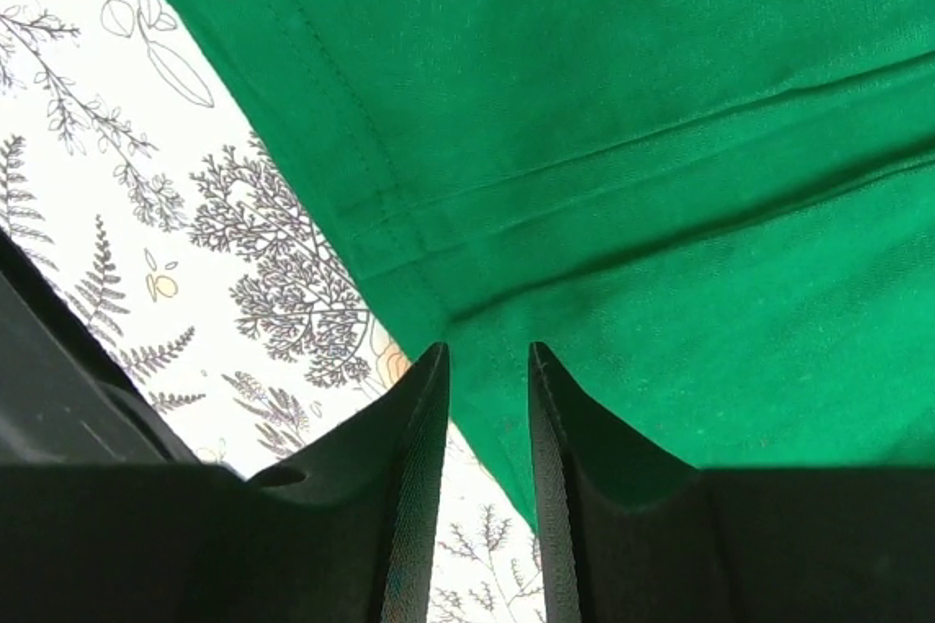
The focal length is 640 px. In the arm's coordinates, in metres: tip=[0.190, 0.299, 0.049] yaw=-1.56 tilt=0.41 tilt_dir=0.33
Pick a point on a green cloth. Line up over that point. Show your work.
Green cloth: at (672, 128)
Spot straight below the gripper: (503, 293)
Gap right in the image ≈ 0.039 m
Gap up in the image ≈ 0.047 m
Image right, in the arm's axes = (cos(yaw), sin(yaw)) = (cos(-1.56), sin(-1.56)) = (0.011, -1.000)
Image up, in the arm's axes = (-sin(yaw), cos(yaw)) = (1.000, 0.011)
Move = gap right × image right + gap up × image up = 0.039 × (0.011, -1.000) + 0.047 × (1.000, 0.011) = (0.047, -0.038) m
Goal = tip + move = (0.190, 0.299) + (0.047, -0.038) = (0.237, 0.261) m
Length of the move = √(0.047² + (-0.038)²) = 0.060 m
Lined up to begin with (within 0.02 m)? 0.060 ≥ 0.02, so no
